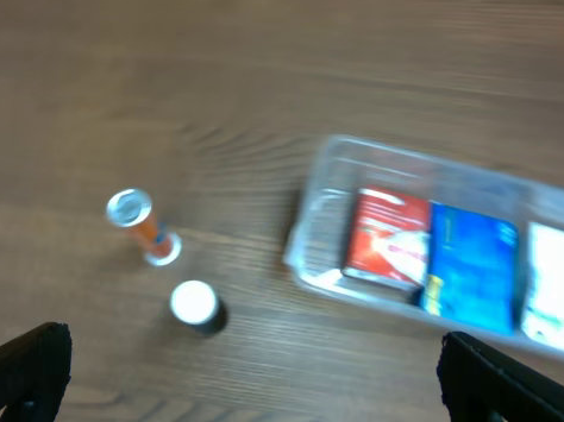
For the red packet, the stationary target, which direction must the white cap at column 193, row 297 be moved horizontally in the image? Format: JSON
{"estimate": "right"}

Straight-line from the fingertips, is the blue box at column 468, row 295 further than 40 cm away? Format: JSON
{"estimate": false}

